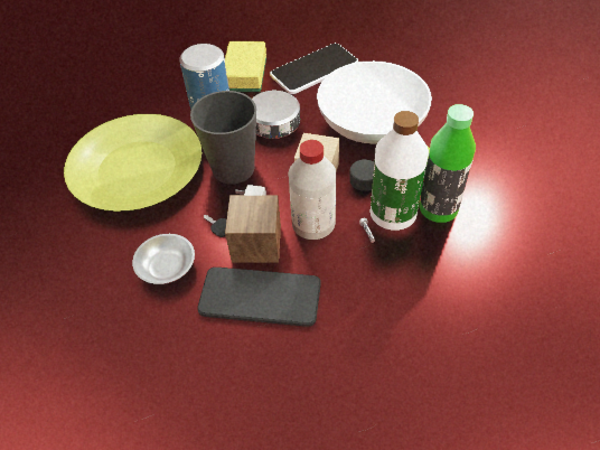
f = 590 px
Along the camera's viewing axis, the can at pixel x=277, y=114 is 93 centimeters out.
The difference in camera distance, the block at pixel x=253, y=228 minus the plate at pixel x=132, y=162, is -17 centimeters.
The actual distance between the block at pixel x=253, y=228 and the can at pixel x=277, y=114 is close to 25 centimeters.
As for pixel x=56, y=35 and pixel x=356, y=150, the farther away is pixel x=56, y=35.
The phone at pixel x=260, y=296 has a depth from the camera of 75 centimeters.
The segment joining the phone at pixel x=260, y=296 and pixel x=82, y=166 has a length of 36 centimeters.
